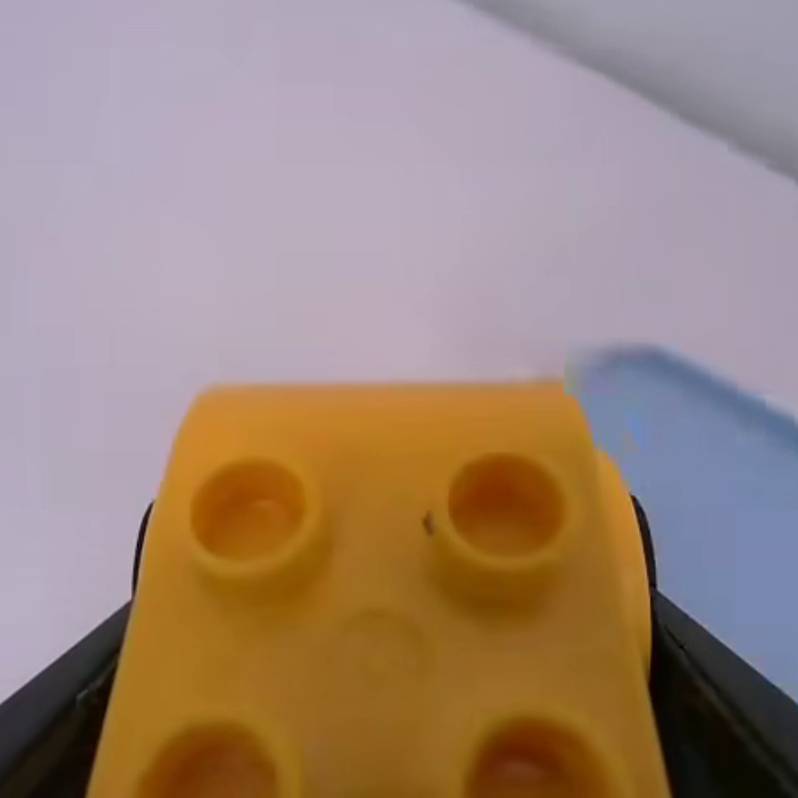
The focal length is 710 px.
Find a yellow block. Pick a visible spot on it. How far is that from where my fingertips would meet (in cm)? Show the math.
Where the fingertips would meet: at (398, 633), depth: about 9.5 cm
Yellow block: at (393, 598), depth: about 6.0 cm
Forward = object depth - fingertip depth = 6.0 - 9.5 = -3.5 cm
Right of the fingertips: about -0.1 cm
Down from the fingertips: about -1.6 cm
Straight-line distance = sqrt(forward^2 + right^2 + down^2) = sqrt((-3.5)^2 + (-0.1)^2 + (-1.6)^2) = 3.8 cm
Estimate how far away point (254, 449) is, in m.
0.068
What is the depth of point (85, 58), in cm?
26.1
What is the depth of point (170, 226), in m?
0.244
